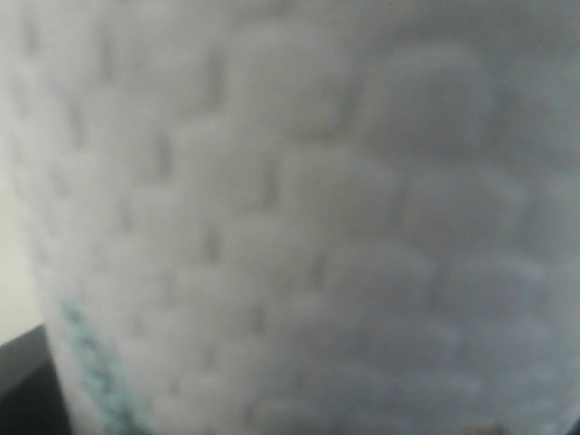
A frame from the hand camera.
As the crow flies, the embossed paper @ [298, 209] to the spot at [334, 217] is 0.004 m.
The distance between the camera and the embossed paper @ [298, 209] comes out to 0.042 m.
The spot at [317, 219] has a depth from the camera of 0.043 m.
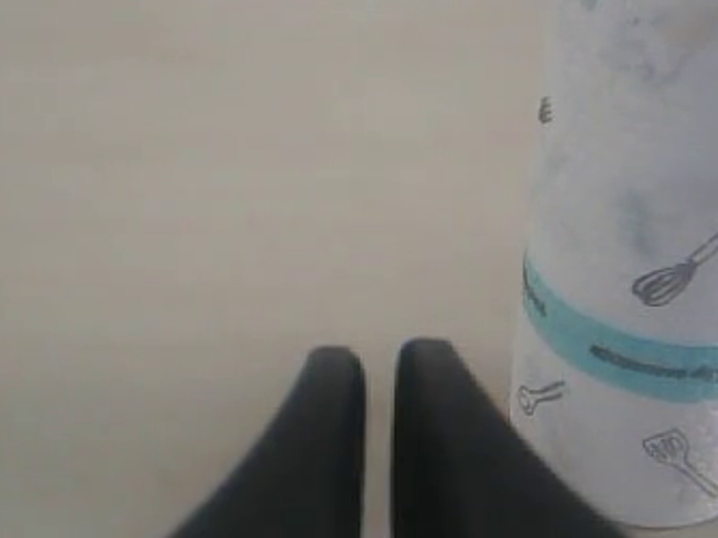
As the crow flies, the roll @ [706, 106] to the spot at [639, 37] is 0.022 m.
The distance between the camera and the roll @ [706, 106] comes out to 0.242 m.
The spot at [101, 279] has a depth from the camera of 0.424 m.
